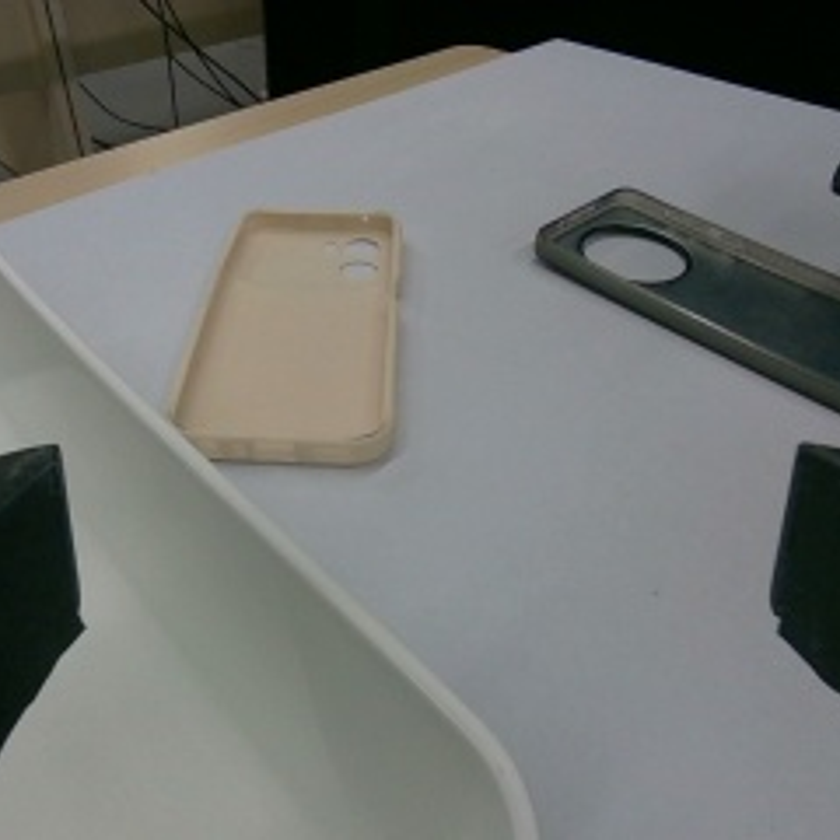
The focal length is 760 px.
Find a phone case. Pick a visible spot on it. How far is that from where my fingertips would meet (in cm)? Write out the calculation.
Where the fingertips would meet: pixel (427, 470), depth ~ 11.4 cm
Phone case: pixel (285, 393), depth ~ 29.5 cm
Ahead = object depth - fingertip depth = 29.5 - 11.4 = 18.1 cm
Right of the fingertips ~ -4.0 cm
Down from the fingertips ~ -1.8 cm
Distance = sqrt(ahead**2 + right**2 + down**2) = sqrt(18.1**2 + (-4.0)**2 + (-1.8)**2) = 18.6 cm
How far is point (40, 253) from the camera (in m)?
0.373
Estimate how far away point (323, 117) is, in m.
0.560
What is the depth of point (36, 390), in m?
0.200
